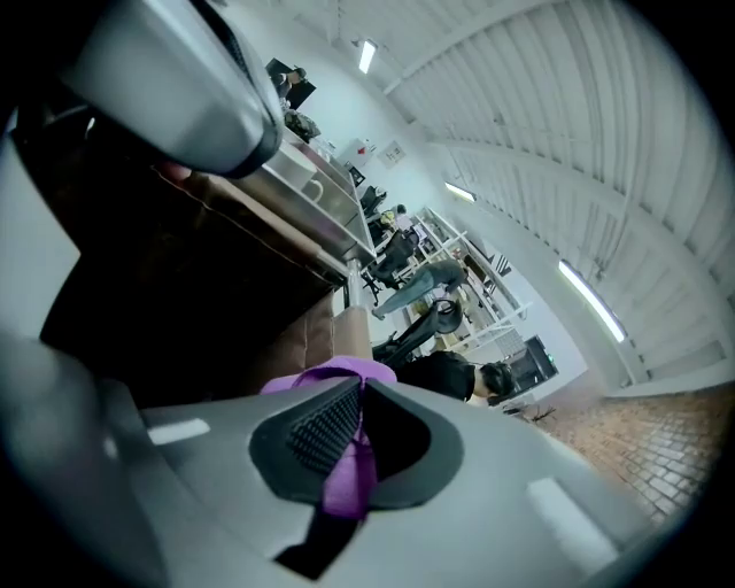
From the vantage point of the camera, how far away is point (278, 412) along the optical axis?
57 mm

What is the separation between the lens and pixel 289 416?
5.8 cm

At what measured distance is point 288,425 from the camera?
52mm

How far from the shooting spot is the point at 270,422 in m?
0.051
